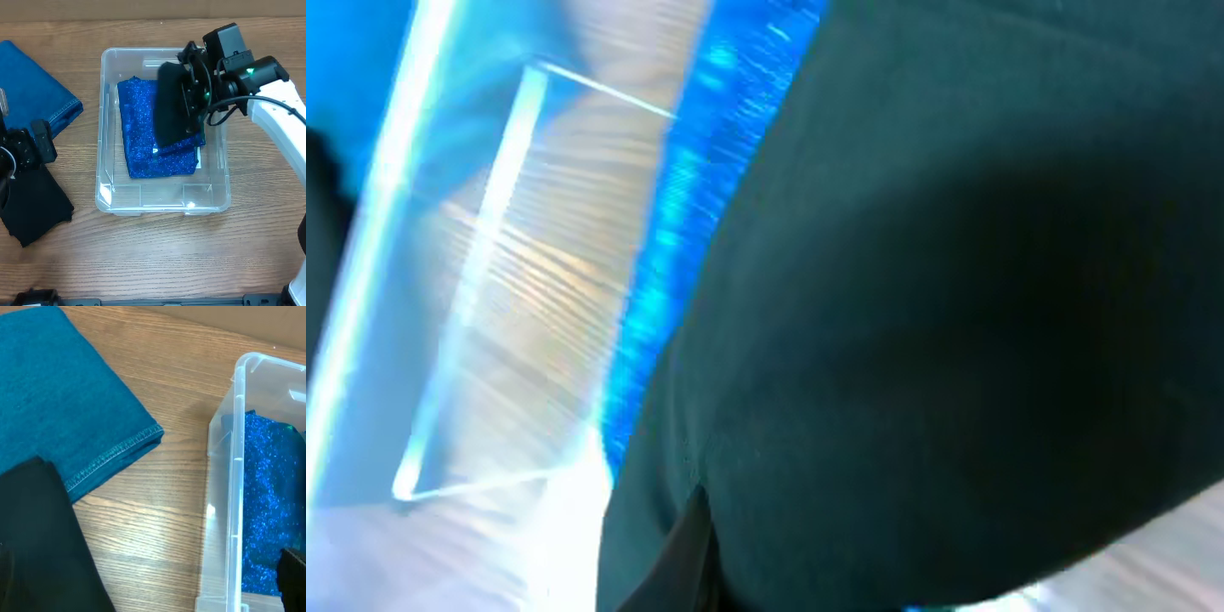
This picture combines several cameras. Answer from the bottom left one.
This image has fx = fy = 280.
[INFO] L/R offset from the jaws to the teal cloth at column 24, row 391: 0.160 metres to the left
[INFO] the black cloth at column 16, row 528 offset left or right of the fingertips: 0.131 metres to the left
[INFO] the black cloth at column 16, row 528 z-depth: 0.284 metres
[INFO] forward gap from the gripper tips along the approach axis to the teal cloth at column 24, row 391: 0.297 metres
